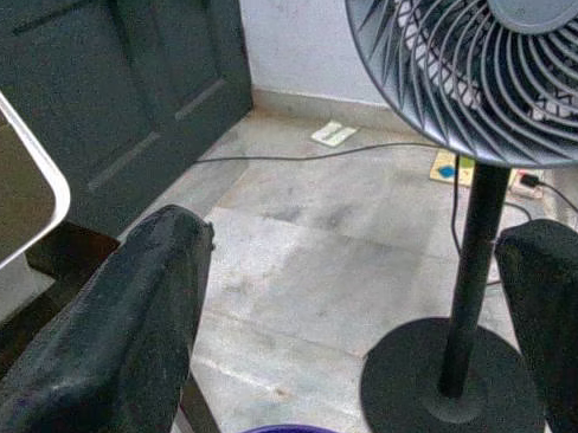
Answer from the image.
camera to the spot at pixel x=127, y=334 distance pls
A. 0.029 m B. 0.063 m
Answer: B. 0.063 m
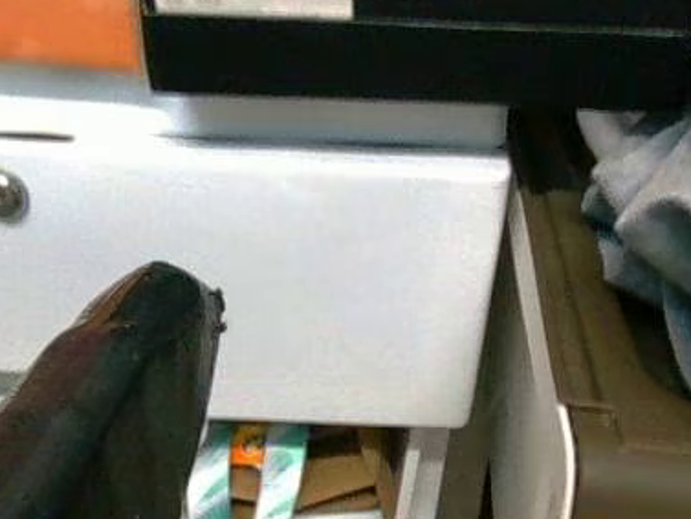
camera to the spot at pixel x=32, y=178 distance pls
A. 0.184 m B. 0.514 m C. 0.308 m D. 0.858 m
Answer: C. 0.308 m
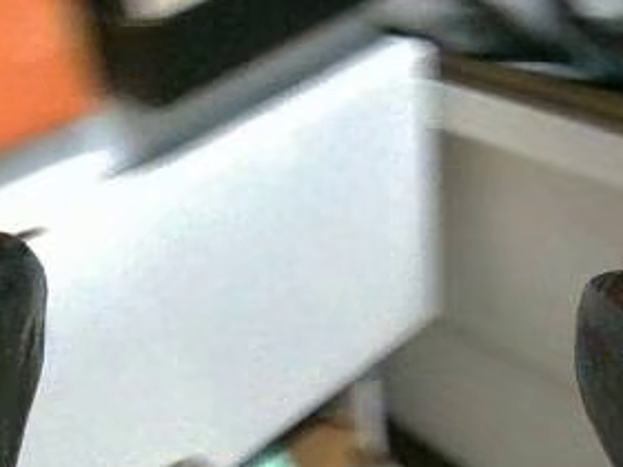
camera to the spot at pixel x=431, y=295 distance pls
A. 0.245 m B. 1.465 m C. 0.445 m D. 0.807 m
Answer: C. 0.445 m
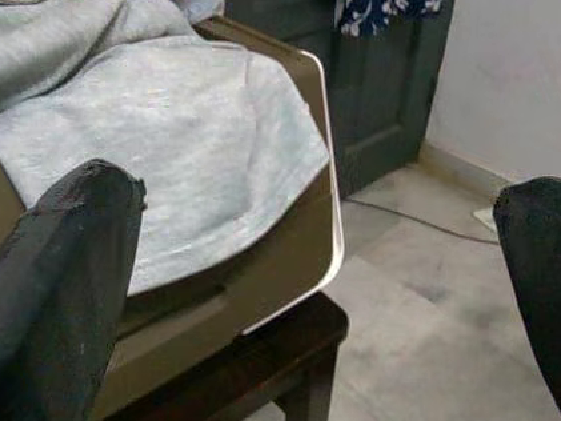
camera to the spot at pixel x=436, y=295 distance pls
A. 0.595 m B. 4.576 m C. 1.175 m D. 2.319 m
Answer: C. 1.175 m
